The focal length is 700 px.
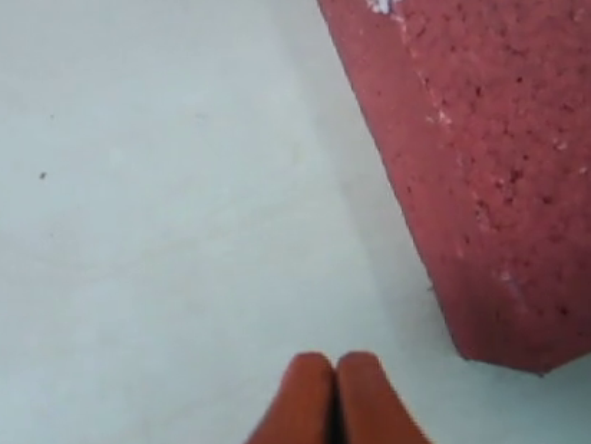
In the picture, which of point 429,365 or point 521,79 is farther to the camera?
point 429,365

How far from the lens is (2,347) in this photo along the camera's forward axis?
0.18 m

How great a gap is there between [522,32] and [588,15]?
0.054 feet

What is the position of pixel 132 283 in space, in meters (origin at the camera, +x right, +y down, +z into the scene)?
(-0.043, 0.016, 0.189)

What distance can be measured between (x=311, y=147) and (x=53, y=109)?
2.74 inches

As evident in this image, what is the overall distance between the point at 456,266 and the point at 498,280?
2.1cm

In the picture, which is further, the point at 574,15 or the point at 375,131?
the point at 375,131

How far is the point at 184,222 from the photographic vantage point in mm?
192

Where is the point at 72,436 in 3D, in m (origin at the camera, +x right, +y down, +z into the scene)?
(-0.056, 0.054, 0.183)

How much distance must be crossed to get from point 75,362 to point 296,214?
0.07m

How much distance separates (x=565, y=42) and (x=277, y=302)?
0.318ft

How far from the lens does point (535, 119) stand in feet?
0.51

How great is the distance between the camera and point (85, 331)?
18.6 centimetres

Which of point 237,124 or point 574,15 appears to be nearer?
point 574,15

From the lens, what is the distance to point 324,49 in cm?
20.1

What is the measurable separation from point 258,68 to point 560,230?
94mm

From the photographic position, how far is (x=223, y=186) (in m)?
0.19

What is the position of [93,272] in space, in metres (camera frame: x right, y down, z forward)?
(-0.053, 0.013, 0.188)

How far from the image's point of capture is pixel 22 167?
19.0 cm

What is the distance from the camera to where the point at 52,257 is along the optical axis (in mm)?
188

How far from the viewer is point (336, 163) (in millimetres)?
198
